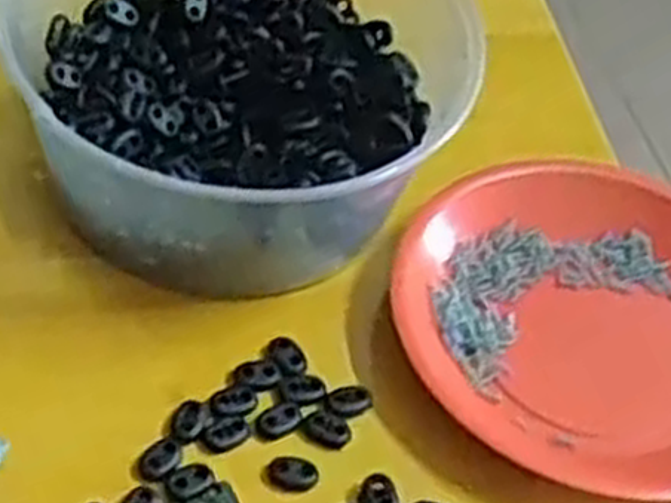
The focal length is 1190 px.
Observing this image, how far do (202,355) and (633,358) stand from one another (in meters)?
0.208

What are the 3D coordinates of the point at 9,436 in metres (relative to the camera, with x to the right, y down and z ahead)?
(-0.143, 0.081, 0.509)

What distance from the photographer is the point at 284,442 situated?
0.530 metres

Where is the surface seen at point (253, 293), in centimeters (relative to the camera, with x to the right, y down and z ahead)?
(-4.0, 2.0, 58.0)

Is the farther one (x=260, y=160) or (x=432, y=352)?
(x=260, y=160)

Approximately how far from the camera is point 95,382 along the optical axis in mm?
537

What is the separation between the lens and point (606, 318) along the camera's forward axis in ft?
1.990

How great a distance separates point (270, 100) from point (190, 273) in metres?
0.113

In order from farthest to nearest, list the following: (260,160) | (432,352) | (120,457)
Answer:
1. (260,160)
2. (432,352)
3. (120,457)

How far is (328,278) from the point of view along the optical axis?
585mm

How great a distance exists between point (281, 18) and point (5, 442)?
0.920ft

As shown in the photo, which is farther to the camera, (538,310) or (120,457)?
(538,310)

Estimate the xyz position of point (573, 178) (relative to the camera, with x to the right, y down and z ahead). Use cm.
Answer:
(12.6, -3.8, 65.9)

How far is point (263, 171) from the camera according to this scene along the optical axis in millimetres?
617

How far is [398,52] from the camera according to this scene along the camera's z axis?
63.3cm

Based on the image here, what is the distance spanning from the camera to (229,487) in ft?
1.674

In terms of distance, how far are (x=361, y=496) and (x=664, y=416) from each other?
6.09 inches

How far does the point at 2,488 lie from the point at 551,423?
0.824 ft

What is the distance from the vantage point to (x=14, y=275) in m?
0.568

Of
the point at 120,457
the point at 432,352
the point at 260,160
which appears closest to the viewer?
the point at 120,457

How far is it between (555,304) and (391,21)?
0.173 meters

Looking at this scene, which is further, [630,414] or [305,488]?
[630,414]

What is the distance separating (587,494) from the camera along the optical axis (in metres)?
0.526
